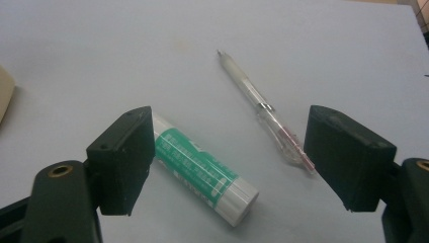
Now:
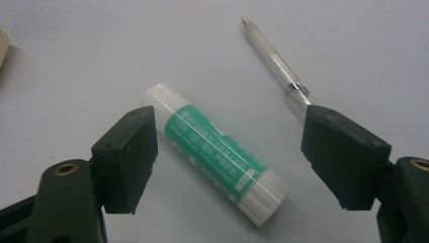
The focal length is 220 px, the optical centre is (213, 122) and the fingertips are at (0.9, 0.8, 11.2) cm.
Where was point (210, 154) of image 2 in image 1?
[190, 167]
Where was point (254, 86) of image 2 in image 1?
[229, 108]
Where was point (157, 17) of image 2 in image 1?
[144, 53]
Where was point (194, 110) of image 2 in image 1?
[177, 132]
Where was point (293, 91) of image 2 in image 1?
[262, 110]
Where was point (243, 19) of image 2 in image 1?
[218, 51]
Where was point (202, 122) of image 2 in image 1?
[183, 141]
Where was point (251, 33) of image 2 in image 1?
[225, 62]
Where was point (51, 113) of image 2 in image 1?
[52, 144]
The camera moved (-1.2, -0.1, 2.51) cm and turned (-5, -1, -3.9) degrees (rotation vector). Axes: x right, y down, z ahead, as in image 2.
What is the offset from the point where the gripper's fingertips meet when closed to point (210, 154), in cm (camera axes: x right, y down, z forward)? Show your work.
Match in image 1: (190, 167)
Lens distortion: small
Corrected for the turn = (190, 167) rotated by (5, 1, 3.9) degrees = (192, 146)
Disparity in x = 192 - 210 = -18 px
Pixels from centre = 192 - 213 = -21 px
Depth = (focal length × move right - pixels from centre × move ahead) / disparity = (220 × (-1.2) - (-21) × 2.51) / (-18) = (-264 - (-52.71)) / (-18) = -211.29 / (-18) = 11.7 cm
Right of the camera = (x - centre x) × depth / focal length = (210 - 213) × 11.7 / 220 = -0.2 cm
Down from the camera = (y - centre y) × depth / focal length = (154 - 122) × 11.7 / 220 = 1.7 cm
From the fingertips = (right, down, depth) - fingertips = (-0.2, 1.7, 11.7) - (0.9, 0.8, 11.2) = (-1.1, 0.9, 0.5) cm
Would the fingertips close on that exact spot? yes
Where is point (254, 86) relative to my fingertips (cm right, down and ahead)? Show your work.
Match in image 1: (229, 108)
Lens distortion: small
Corrected for the turn = (229, 108) rotated by (5, 1, 3.9) degrees = (235, 90)
Disparity in x = 235 - 254 = -19 px
Pixels from centre = 235 - 213 = 22 px
Depth = (focal length × move right - pixels from centre × move ahead) / disparity = (220 × (-1.2) - 22 × 2.51) / (-19) = (-264 - 55.22) / (-19) = -319.22 / (-19) = 16.8 cm
Right of the camera = (x - centre x) × depth / focal length = (254 - 213) × 16.8 / 220 = 3.1 cm
Down from the camera = (y - centre y) × depth / focal length = (86 - 122) × 16.8 / 220 = -2.7 cm
From the fingertips = (right, down, depth) - fingertips = (3.1, -2.7, 16.8) - (0.9, 0.8, 11.2) = (2.2, -3.5, 5.6) cm
Would the fingertips close on that exact spot? no
